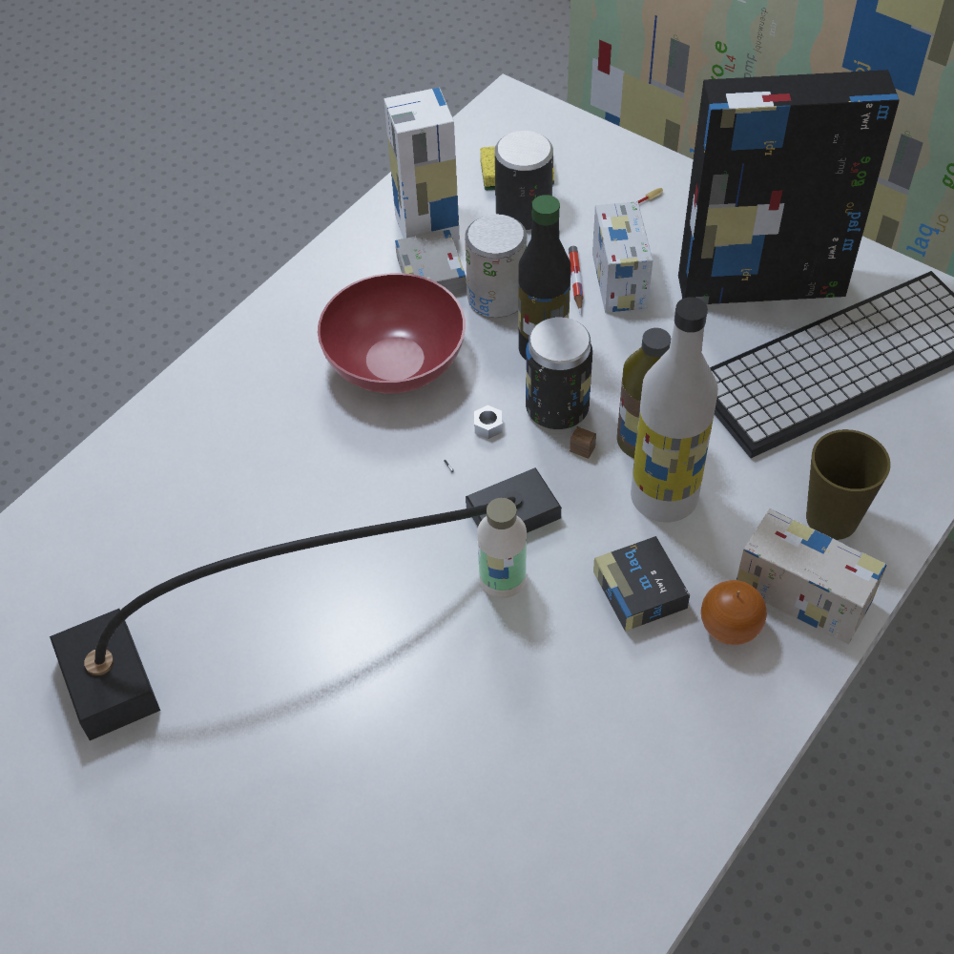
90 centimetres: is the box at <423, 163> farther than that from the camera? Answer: Yep.
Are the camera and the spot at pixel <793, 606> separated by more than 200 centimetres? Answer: Nope.
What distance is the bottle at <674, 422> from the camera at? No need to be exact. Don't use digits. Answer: One hundred thirty-eight centimetres.
